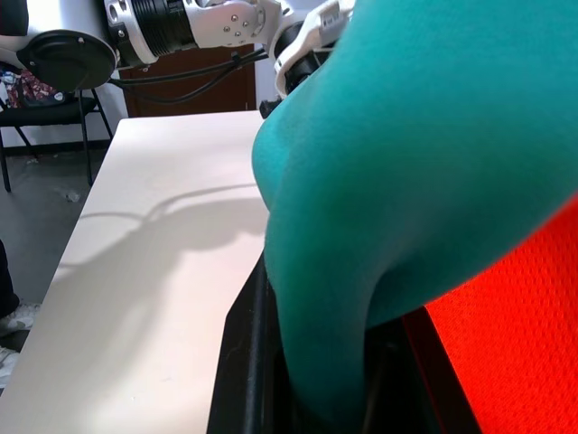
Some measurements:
between the surface at (360, 88) and the surface at (43, 319) which is further from camera
Answer:
surface at (43, 319)
depth check: the surface at (241, 317) beyond the surface at (260, 25)?
Answer:
no
How far away does the surface at (172, 45) sit from the point where this was shot (inches)?
Answer:
12.1
Can you tell how far the surface at (225, 229) is from the camera (inches)?
Answer:
15.2
Estimate the camera's range to the surface at (508, 181). Report lengths in inches.
Answer:
2.1
